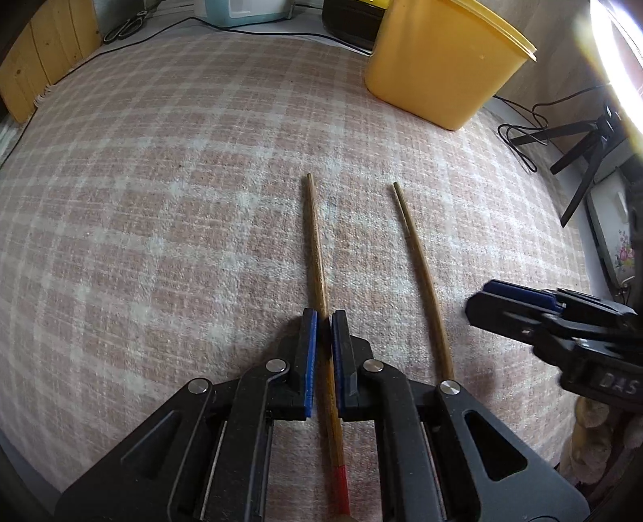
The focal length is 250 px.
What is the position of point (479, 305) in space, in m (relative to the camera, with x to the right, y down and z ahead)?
(0.080, 0.023, 0.107)

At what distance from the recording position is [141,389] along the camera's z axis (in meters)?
0.093

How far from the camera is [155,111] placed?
5.77 inches

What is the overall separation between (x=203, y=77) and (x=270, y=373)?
0.819ft

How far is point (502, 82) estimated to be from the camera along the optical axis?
137mm

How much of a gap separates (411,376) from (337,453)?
61 millimetres

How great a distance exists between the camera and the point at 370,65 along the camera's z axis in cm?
18.4

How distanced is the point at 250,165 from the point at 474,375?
20.7cm

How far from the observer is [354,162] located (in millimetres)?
166

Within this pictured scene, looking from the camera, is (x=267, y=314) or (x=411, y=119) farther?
(x=411, y=119)

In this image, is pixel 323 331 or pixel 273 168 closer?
pixel 323 331

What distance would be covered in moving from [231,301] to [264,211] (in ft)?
0.180

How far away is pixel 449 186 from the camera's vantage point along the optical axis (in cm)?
18.4

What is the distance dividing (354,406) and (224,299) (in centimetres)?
8.4

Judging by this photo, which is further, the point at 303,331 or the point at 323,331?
the point at 323,331

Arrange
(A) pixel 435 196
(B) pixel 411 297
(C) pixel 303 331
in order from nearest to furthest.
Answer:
(C) pixel 303 331 < (B) pixel 411 297 < (A) pixel 435 196

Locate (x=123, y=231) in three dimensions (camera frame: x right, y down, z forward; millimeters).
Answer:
(-120, -17, 116)

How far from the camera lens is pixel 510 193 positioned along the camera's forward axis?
0.690 feet

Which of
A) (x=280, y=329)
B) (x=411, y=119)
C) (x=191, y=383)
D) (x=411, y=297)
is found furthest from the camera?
(x=411, y=119)

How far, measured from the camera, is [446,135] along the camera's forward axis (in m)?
0.211

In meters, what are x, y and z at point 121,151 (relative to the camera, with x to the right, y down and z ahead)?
(-0.152, -0.082, 0.130)

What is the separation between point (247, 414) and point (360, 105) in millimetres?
234

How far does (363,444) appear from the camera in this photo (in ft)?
0.359
